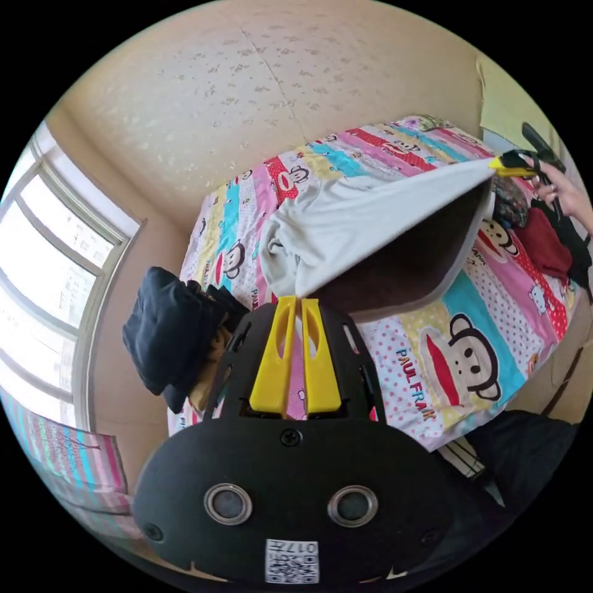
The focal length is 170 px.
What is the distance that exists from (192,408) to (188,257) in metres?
0.824

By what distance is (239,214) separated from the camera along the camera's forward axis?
0.909 meters

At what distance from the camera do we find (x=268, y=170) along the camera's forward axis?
1067 mm

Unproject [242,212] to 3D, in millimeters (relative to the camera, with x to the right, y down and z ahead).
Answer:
(-334, -528, 908)

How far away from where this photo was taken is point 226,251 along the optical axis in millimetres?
786

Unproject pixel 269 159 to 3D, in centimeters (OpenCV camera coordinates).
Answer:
(-26.1, -122.5, 117.6)

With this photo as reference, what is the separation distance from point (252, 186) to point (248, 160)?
44.4 centimetres

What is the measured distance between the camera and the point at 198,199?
135.7 cm

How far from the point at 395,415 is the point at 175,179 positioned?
6.868 feet

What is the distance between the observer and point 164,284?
0.352 m

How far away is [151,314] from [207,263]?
54.3 centimetres

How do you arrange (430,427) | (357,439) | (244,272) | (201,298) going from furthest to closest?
(244,272) > (201,298) > (430,427) > (357,439)

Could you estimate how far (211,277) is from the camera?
2.435 feet

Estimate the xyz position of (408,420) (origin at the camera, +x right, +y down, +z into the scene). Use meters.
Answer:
(0.221, 0.239, 0.262)

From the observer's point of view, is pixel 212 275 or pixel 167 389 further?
pixel 212 275

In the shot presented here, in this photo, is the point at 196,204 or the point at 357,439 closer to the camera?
the point at 357,439

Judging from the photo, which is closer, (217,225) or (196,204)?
(217,225)

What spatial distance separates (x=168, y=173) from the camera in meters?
1.037

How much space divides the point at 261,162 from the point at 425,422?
71.86 inches

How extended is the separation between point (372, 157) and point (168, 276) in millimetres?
1149

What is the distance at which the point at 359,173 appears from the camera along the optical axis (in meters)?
0.701

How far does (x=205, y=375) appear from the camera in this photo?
0.441 meters

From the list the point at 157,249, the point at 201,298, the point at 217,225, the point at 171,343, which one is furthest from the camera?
the point at 157,249
